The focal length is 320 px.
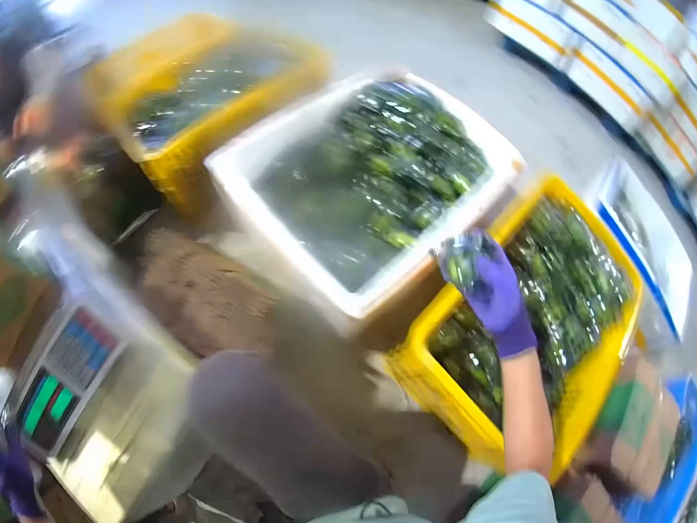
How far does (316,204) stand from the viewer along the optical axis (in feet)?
2.35

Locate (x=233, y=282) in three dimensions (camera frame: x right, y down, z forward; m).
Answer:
(-0.206, 0.037, 0.537)

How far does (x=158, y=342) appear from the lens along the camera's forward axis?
1.276ft

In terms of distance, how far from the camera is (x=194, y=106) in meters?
0.72

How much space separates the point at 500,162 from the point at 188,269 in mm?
716

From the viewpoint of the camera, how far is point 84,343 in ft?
1.09

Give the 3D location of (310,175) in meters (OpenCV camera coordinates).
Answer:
(-0.087, -0.199, 0.703)

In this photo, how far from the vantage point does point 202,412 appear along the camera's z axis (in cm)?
29.7

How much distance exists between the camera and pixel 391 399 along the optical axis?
2.287 ft

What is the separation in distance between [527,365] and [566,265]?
0.45 m

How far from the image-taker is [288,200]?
704 millimetres

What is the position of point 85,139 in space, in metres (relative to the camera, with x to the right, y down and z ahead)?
(-0.701, -0.346, 0.579)

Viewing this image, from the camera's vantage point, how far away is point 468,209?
0.58 meters

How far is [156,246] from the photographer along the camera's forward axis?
0.55 meters
